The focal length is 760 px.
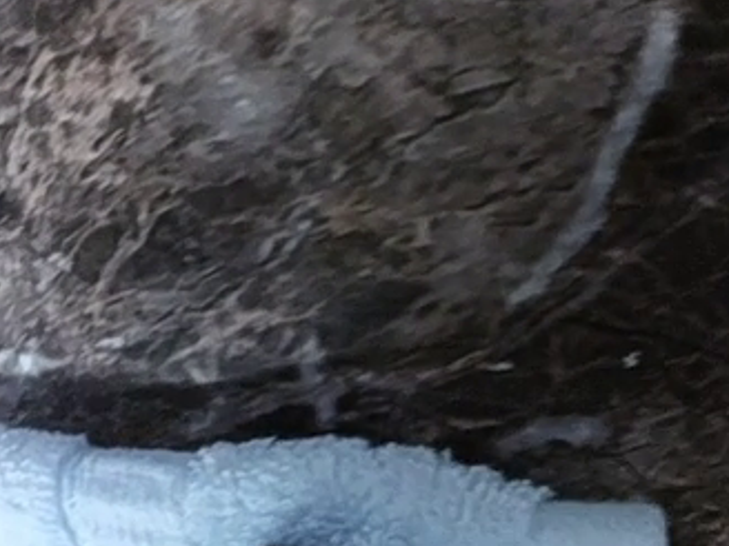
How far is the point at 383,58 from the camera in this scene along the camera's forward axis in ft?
0.302

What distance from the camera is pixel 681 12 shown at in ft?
0.264

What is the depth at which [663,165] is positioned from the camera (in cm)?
8.5

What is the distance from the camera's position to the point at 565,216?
0.293ft

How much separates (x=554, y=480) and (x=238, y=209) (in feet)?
0.181

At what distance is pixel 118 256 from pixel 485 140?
0.056 metres

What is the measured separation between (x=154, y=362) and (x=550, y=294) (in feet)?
0.191

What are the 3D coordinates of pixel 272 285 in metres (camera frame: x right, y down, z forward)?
(-0.012, 0.002, 0.102)

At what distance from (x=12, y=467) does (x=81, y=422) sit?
0.016 metres

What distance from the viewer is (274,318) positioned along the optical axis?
4.06 inches

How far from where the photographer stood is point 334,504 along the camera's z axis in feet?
0.325

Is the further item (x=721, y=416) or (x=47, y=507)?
(x=47, y=507)

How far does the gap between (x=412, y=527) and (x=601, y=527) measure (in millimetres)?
24

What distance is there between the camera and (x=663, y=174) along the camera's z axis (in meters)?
0.085

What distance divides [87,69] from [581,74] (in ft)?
0.230

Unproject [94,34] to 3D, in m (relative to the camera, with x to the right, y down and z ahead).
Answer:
(-0.040, -0.034, 0.104)

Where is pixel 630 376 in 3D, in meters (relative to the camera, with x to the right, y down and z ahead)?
(0.033, 0.013, 0.091)

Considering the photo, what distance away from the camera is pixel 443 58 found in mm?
90

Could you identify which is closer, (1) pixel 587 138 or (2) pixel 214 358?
(1) pixel 587 138

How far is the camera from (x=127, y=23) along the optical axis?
0.102 m
